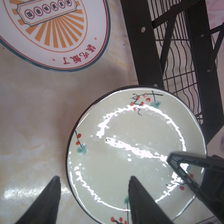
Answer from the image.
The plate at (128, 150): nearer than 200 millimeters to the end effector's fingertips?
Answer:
Yes.
